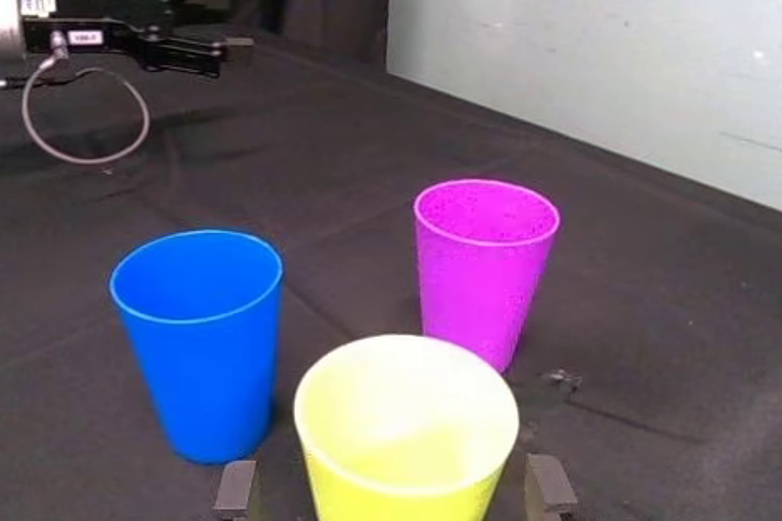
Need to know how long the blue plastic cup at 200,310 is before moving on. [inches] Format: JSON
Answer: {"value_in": 3.7}
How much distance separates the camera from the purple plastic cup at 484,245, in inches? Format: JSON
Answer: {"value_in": 10.5}
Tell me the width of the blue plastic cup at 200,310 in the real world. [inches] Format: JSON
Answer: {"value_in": 2.1}
